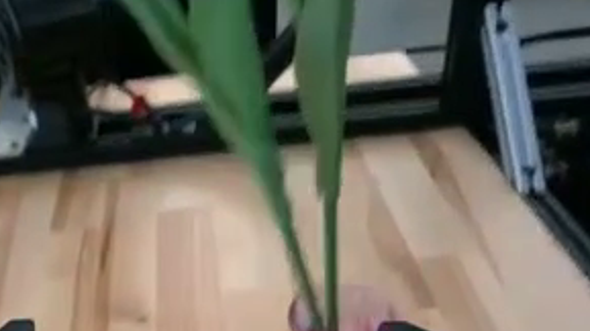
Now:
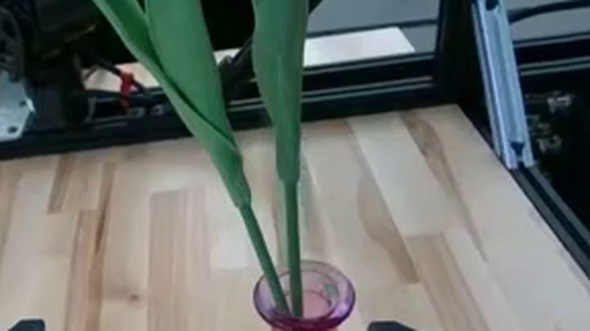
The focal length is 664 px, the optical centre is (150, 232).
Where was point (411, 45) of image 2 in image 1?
[416, 70]
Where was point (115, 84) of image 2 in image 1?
[120, 102]
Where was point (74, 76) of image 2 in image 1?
[78, 93]
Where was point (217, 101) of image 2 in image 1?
[259, 107]
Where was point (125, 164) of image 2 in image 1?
[130, 182]
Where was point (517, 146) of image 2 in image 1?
[528, 170]
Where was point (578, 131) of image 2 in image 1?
[585, 157]
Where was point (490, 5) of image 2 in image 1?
[501, 28]
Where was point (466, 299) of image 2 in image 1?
[484, 324]
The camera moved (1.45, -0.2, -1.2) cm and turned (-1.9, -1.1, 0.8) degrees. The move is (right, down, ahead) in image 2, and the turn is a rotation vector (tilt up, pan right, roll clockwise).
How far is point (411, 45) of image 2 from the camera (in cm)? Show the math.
Same point in image 1: (416, 70)
Lens distortion: small
Corrected for the turn = (416, 70) rotated by (1.9, 1.1, -0.8) degrees = (431, 41)
Disparity in x = 431 - 411 = 20 px
Pixels from centre = 431 - 150 = 281 px
Depth = (focal length * move right - pixels from centre * move ahead) / disparity = (664 * 1.45 - 281 * (-1.2)) / 20 = (962.8 - (-337.2)) / 20 = 1300 / 20 = 65.0 cm
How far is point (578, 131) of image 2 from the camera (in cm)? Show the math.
Same point in image 1: (585, 157)
Lens distortion: small
Corrected for the turn = (585, 157) rotated by (1.9, 1.1, -0.8) degrees = (604, 127)
Disparity in x = 604 - 578 = 26 px
Pixels from centre = 604 - 150 = 454 px
Depth = (focal length * move right - pixels from centre * move ahead) / disparity = (664 * 1.45 - 454 * (-1.2)) / 26 = (962.8 - (-544.8)) / 26 = 1507.6 / 26 = 58.0 cm
